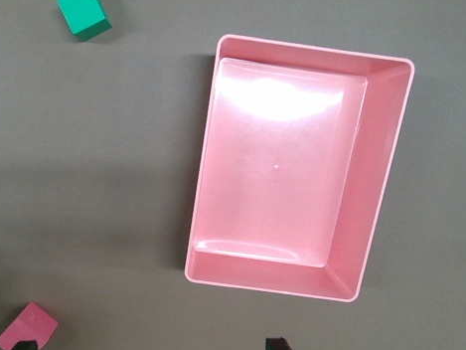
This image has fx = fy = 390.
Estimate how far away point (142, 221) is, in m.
0.619
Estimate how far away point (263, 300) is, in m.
0.644
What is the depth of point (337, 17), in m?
0.542
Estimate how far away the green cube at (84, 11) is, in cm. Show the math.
True size ~ 5.1 cm
Edges: (66, 21), (100, 4)
Size in the image = sqrt((100 - 66)**2 + (21 - 4)**2) = 38 px
Distance = focal length * true size / size in the image = 390 * 5.1 / 38 = 52.3 cm
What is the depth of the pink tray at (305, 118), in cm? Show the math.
True size ~ 25.6 cm
Edges: (201, 156), (385, 182)
Size in the image = sqrt((385 - 201)**2 + (182 - 156)**2) = 186 px
Distance = focal length * true size / size in the image = 390 * 25.6 / 186 = 53.7 cm
